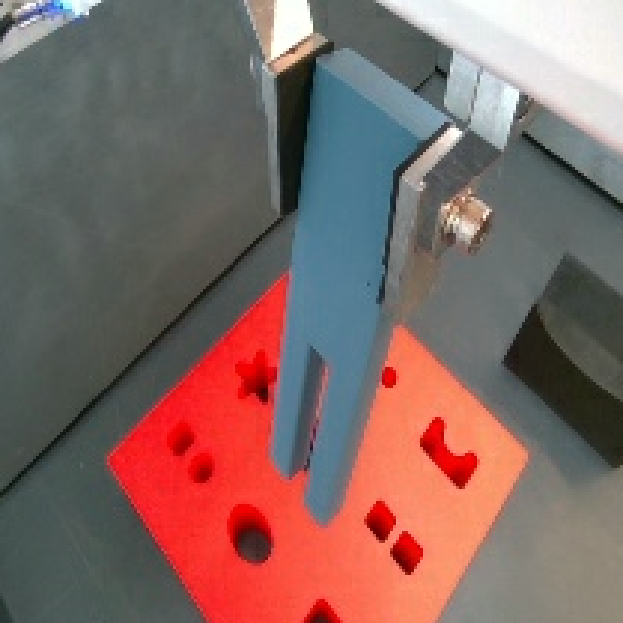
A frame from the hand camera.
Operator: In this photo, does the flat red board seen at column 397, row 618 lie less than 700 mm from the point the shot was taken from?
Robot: yes
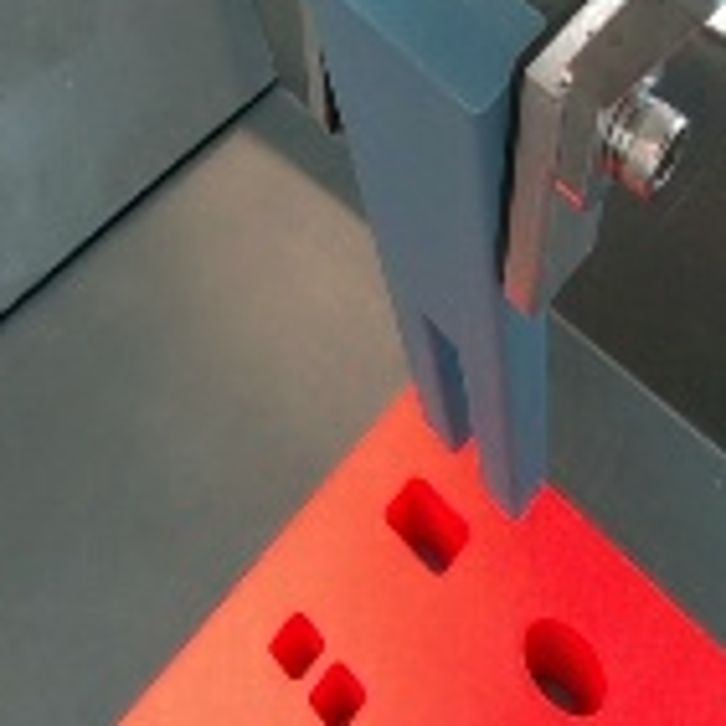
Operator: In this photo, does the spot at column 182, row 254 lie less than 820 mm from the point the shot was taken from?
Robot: yes
